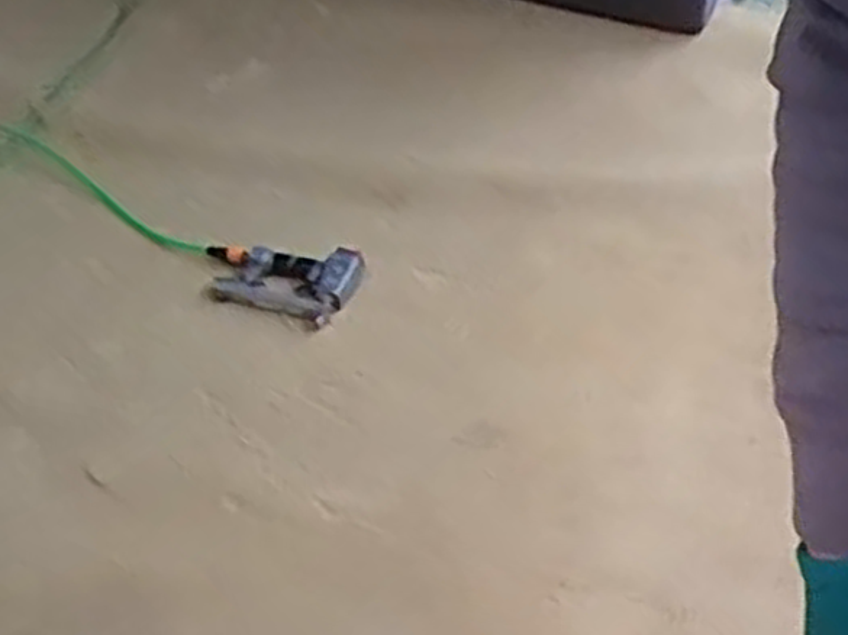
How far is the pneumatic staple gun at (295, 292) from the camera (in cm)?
164.6
